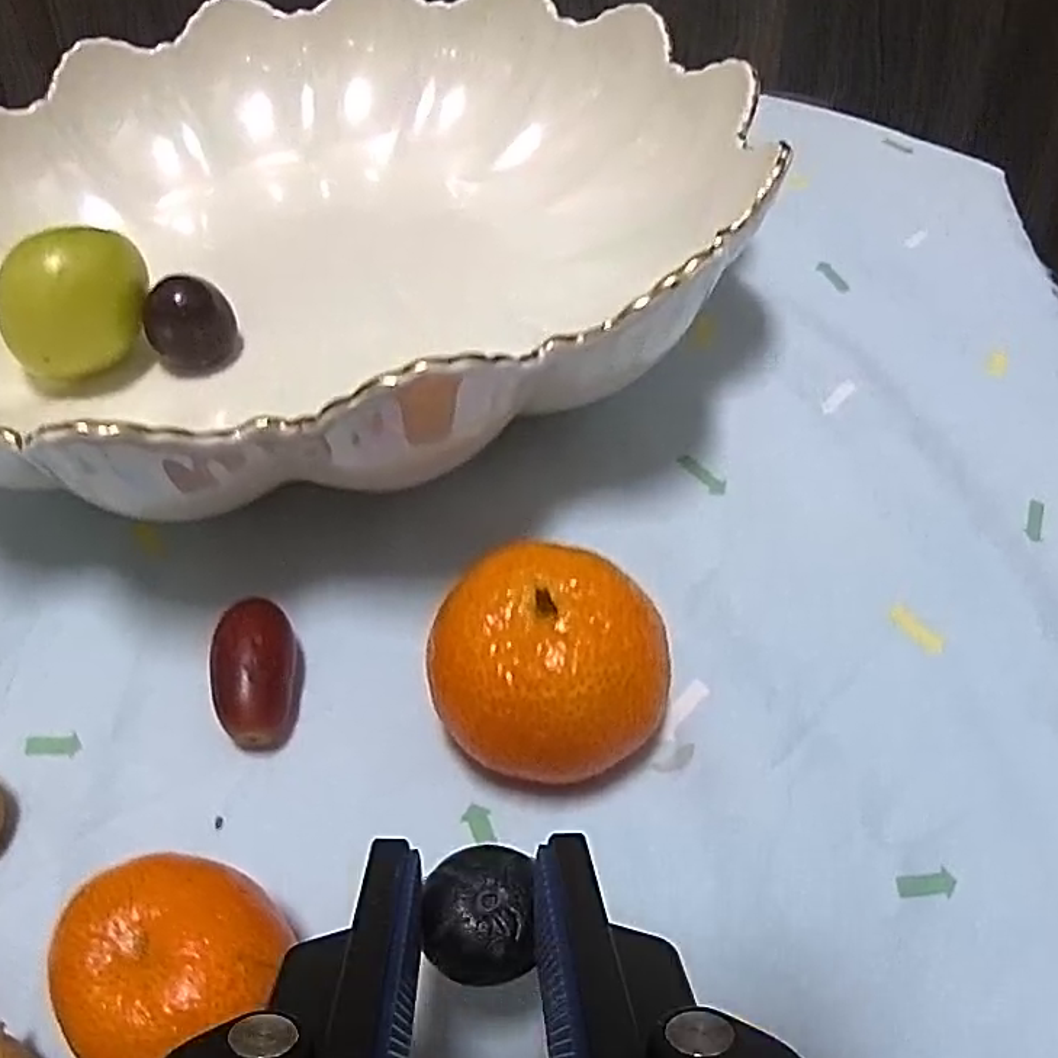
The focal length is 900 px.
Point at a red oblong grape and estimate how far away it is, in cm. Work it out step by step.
Position in the image: (256, 655)
Edges: (255, 597), (255, 748)
Size in pixels = 748 - 597 = 151 px
True size ≈ 3.3 cm
Depth = focal length * true size / size in pixels = 900 * 3.3 / 151 = 19.7 cm
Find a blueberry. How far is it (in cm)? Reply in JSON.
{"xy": [481, 890], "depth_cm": 12.5}
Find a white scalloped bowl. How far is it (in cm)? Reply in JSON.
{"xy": [457, 215], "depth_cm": 29.0}
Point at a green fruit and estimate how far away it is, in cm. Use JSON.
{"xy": [70, 288], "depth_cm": 22.0}
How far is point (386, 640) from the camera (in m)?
0.200
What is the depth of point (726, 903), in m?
0.160
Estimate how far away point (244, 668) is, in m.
0.183
